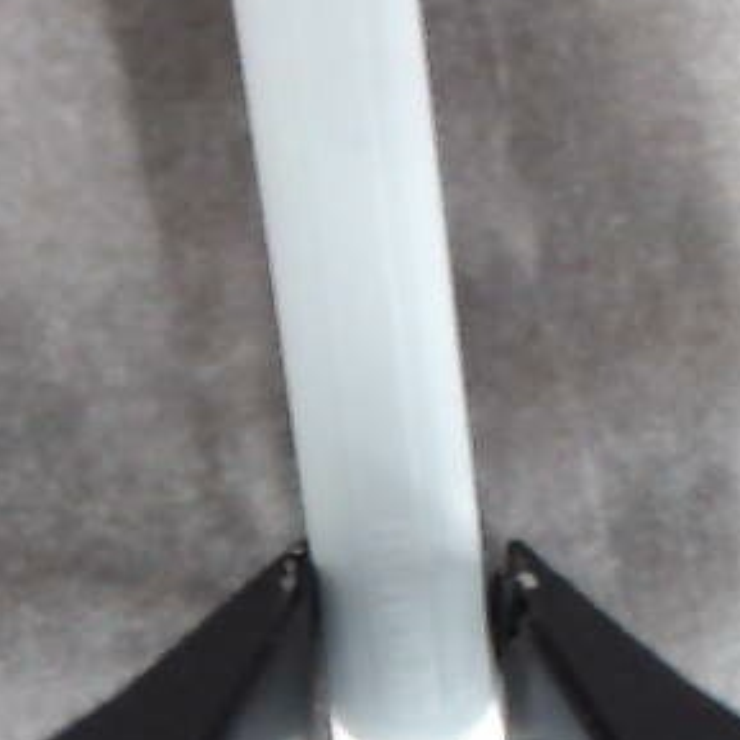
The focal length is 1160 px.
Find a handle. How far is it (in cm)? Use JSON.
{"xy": [352, 244], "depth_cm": 11.3}
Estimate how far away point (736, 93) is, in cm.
14.0
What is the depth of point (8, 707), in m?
0.129
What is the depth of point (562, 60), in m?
0.137
